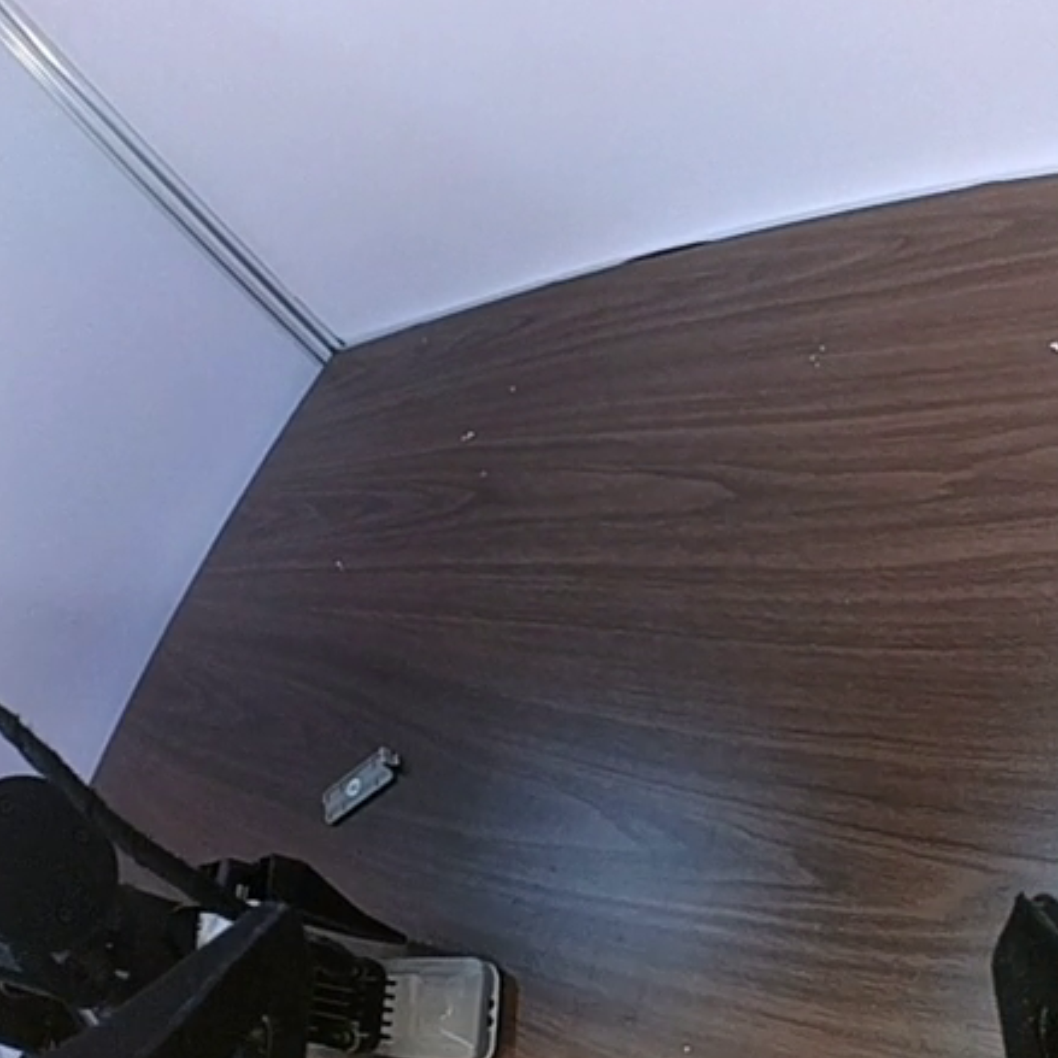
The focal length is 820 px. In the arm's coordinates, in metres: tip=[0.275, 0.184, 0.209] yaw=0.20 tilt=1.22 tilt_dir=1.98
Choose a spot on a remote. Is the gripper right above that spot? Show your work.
Remote: pixel (439, 1008)
Spot straight below the gripper: (965, 1046)
Offset right in the picture: about -0.211 m
Offset up in the picture: about 0.033 m
Picture right, in the arm's axes = (cos(yaw), sin(yaw)) = (cos(0.20), sin(0.20)) = (0.980, 0.199)
Picture up, in the arm's axes = (-sin(yaw), cos(yaw)) = (-0.199, 0.980)
Move = offset right * picture right + offset up * picture up = -0.211 * (0.980, 0.199) + 0.033 * (-0.199, 0.980) = (-0.213, -0.010) m
Goal = tip + move = (0.275, 0.184) + (-0.213, -0.010) = (0.062, 0.174) m
Length of the move = sqrt((-0.213)^2 + (-0.010)^2) = 0.213 m
Lined up (within 0.02 m)? 0.213 >= 0.02, so no
